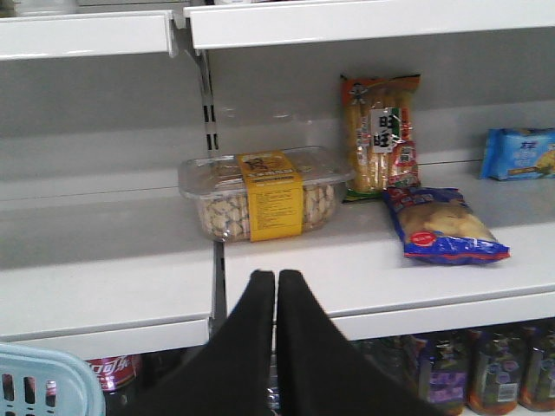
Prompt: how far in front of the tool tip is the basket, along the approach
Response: 0.152 m

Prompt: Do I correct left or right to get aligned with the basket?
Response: left

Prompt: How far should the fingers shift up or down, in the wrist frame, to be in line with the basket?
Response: 0.175 m down

